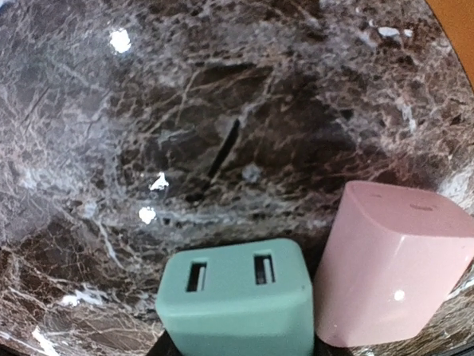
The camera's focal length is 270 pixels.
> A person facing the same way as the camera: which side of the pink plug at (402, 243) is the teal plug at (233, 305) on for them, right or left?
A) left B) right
A
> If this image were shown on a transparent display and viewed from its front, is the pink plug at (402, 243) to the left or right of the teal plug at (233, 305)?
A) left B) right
B
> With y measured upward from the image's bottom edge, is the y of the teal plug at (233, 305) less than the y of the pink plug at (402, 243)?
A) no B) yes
B
